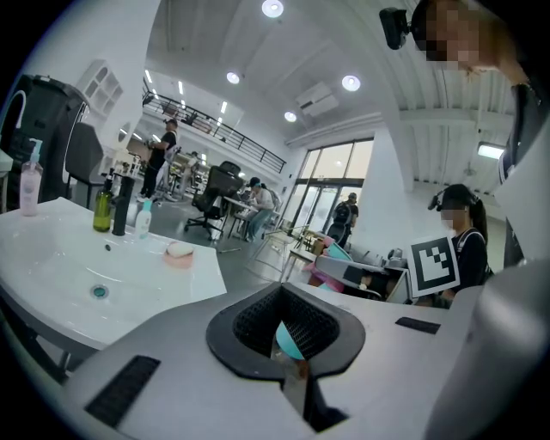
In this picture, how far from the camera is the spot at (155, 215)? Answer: The spot at (155, 215) lies at roughly 61.8 inches from the camera.
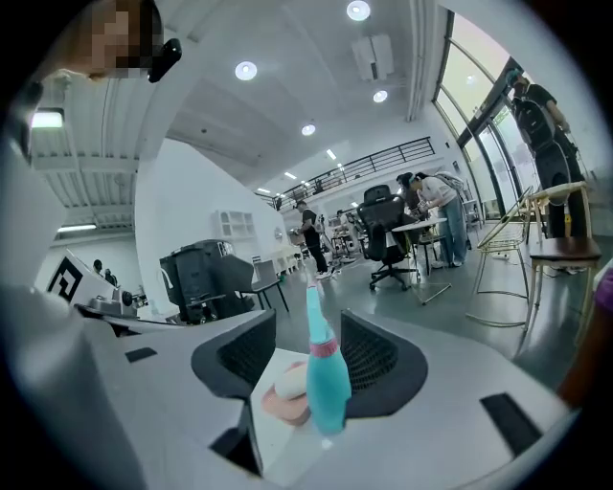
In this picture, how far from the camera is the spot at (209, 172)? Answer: The spot at (209, 172) lies at roughly 108.2 inches from the camera.
